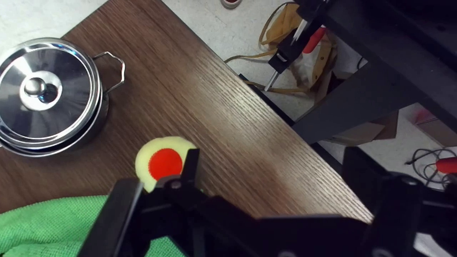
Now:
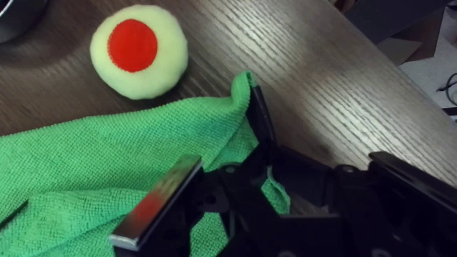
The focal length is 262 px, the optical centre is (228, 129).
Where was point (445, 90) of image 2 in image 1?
[412, 164]
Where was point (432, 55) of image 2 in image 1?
[394, 137]
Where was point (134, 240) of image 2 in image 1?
on the gripper
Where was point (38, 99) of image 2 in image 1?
[85, 193]
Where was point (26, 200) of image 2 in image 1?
out of view
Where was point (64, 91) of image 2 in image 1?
[105, 188]
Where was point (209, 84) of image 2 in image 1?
[214, 187]
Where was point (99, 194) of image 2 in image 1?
out of view
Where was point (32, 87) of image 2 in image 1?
[81, 184]
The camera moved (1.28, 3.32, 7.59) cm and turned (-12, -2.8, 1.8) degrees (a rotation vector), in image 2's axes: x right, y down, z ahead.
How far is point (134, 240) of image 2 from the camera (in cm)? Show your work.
Match in image 1: it moves with the camera, so can't triangulate
Depth by eye ≈ 8.0 cm
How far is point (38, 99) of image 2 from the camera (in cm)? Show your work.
Match in image 1: (85, 193)
Lens distortion: small
With the camera's turn undone = (85, 193) rotated by (12, 2.8, -1.8) degrees = (106, 140)
Parallax in x = 106 - 38 = 68 px
Pixels from centre = 106 - 228 = -122 px
Depth = (focal length · move right - pixels from centre · move ahead) / parallax = (262 · 1.28 - (-122) · 7.59) / 68 = (335.36 - (-925.98)) / 68 = 1261.34 / 68 = 18.5 cm
